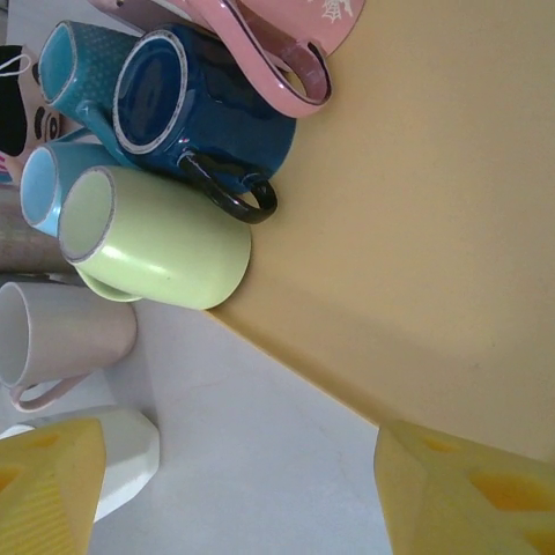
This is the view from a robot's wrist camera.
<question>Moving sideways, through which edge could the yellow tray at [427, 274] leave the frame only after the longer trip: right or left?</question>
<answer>Left.</answer>
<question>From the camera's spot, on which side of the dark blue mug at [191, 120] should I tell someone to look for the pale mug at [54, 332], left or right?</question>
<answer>Left.</answer>
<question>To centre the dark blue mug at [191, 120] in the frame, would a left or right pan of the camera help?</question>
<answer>Left.</answer>
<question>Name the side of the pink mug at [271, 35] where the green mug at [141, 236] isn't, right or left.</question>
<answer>Right.</answer>
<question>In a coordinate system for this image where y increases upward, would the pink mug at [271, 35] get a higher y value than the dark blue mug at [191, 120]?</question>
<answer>Yes.</answer>
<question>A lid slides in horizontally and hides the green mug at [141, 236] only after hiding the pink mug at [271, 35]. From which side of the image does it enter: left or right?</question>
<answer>Right.</answer>
